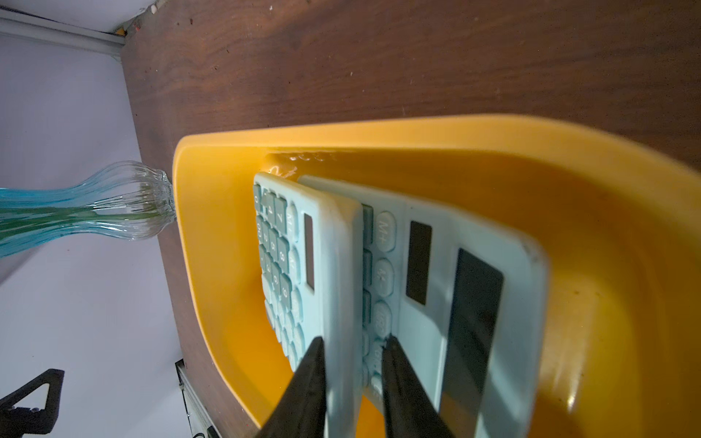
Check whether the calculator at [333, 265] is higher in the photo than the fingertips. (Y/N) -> Y.
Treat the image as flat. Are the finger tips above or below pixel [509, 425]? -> Above.
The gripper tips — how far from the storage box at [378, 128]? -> 80mm.
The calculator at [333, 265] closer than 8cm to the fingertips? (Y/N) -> Y.
